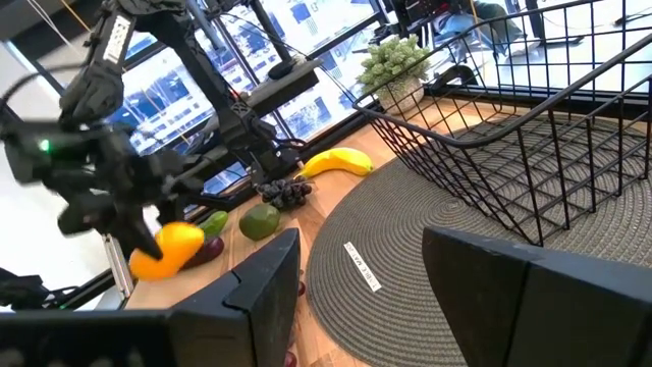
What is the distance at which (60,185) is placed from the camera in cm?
37.6

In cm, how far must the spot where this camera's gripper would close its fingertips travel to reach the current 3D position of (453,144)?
14.7

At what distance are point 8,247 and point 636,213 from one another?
2.800 metres

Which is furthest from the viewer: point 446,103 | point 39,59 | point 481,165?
point 39,59

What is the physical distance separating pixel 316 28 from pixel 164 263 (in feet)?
8.885

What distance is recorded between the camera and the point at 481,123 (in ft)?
1.630

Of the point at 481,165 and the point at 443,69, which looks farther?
the point at 443,69

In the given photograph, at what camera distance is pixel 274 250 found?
0.085 m

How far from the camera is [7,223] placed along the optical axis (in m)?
2.032

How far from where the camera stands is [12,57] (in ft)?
8.743

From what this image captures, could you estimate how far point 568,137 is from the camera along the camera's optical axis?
366 millimetres

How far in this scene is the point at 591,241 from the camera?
25.4 centimetres

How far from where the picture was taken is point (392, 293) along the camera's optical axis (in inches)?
12.24

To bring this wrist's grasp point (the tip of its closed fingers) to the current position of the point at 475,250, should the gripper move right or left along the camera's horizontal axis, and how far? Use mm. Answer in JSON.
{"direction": "right", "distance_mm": 22}

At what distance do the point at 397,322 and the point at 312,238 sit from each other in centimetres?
21.0

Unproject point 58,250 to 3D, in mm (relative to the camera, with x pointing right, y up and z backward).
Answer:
(-1857, -437, -2207)

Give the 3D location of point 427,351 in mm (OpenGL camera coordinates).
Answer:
(71, -125, -248)

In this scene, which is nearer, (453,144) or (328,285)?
(453,144)

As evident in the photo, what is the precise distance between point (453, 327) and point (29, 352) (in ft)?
0.277

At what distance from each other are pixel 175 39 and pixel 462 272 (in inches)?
27.05

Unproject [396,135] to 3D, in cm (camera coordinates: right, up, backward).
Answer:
(8.1, 6.5, -42.7)

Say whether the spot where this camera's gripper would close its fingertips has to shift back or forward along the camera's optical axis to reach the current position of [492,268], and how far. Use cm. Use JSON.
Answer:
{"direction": "back", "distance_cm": 4.0}

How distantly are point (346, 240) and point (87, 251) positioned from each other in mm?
2705

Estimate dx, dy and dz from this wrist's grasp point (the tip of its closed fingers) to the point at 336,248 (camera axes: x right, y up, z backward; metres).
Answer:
(-0.007, -0.060, -0.307)

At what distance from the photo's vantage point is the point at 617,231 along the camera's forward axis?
24.9 cm

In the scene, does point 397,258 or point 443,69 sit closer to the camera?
point 397,258

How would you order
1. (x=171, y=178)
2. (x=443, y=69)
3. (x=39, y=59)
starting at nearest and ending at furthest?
(x=171, y=178) → (x=443, y=69) → (x=39, y=59)
